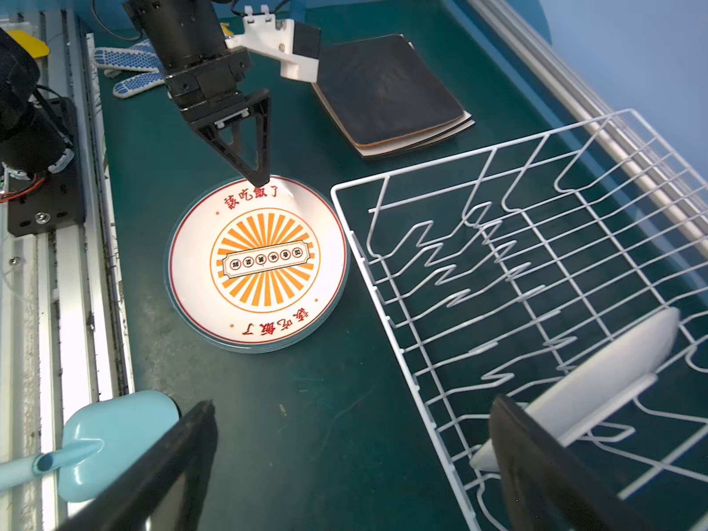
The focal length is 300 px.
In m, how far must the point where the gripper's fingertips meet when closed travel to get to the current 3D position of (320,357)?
0.244

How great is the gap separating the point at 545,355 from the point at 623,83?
0.414m

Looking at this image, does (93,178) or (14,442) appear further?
(93,178)

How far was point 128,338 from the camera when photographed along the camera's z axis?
0.313m

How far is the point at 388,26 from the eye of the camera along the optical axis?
23.02 inches

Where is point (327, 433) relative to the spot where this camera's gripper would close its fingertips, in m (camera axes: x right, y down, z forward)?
(-0.024, 0.113, 0.211)

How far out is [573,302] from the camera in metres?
0.392

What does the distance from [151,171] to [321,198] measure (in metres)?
0.237

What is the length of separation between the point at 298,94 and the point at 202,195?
0.240 metres

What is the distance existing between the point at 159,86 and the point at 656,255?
78.5 centimetres

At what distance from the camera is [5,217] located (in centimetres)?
33.4

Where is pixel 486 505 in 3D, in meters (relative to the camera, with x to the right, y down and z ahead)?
(0.128, 0.217, 0.307)

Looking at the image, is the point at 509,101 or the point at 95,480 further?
the point at 509,101

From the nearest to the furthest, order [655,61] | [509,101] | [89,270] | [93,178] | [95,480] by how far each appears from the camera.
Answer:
1. [95,480]
2. [89,270]
3. [93,178]
4. [655,61]
5. [509,101]

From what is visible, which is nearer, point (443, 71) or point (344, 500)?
point (344, 500)

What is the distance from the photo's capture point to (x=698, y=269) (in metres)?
0.413

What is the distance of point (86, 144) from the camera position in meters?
0.382

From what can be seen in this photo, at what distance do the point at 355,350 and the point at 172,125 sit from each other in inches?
15.66

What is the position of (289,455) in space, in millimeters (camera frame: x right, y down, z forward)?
(-62, 170, 297)

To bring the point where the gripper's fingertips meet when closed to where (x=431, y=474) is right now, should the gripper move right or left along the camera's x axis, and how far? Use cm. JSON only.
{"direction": "right", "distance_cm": 7.9}

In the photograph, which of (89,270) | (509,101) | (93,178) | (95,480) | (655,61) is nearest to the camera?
(95,480)

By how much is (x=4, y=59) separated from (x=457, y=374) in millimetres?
531

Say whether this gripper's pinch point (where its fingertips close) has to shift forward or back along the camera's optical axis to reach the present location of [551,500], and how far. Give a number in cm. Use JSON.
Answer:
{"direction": "back", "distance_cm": 2.4}

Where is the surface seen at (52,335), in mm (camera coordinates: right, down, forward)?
(-311, 67, 304)

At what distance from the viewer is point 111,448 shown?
26.4 cm

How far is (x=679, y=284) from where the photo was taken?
1.397 ft

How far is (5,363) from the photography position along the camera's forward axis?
11.29 inches
